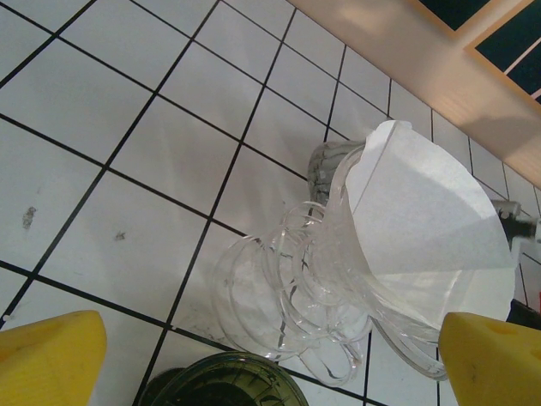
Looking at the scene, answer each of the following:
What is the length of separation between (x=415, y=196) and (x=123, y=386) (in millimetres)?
228

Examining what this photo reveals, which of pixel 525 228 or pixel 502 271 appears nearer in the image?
pixel 502 271

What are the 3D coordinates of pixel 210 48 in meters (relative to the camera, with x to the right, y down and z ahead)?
(-0.072, -0.184, 0.403)

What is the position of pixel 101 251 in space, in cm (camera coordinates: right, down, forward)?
(-13.0, 3.7, 25.8)

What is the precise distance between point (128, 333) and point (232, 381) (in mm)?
90

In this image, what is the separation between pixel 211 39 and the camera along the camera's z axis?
1.344ft

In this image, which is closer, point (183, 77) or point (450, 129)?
point (183, 77)

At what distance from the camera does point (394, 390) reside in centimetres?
33.6

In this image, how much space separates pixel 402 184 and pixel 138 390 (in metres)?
0.222

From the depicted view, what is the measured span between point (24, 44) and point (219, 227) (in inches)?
9.23

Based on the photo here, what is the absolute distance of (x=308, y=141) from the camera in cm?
42.0

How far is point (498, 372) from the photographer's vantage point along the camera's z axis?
72 millimetres

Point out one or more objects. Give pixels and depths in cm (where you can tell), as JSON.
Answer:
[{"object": "white paper coffee filter", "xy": [423, 229], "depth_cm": 19.5}, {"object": "tilted clear ribbed glass dripper", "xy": [316, 293]}]

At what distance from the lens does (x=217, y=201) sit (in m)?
0.325

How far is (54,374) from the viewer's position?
0.073 m

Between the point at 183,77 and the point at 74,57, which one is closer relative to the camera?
the point at 74,57

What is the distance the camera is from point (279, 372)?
0.204m

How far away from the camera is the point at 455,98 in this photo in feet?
1.949
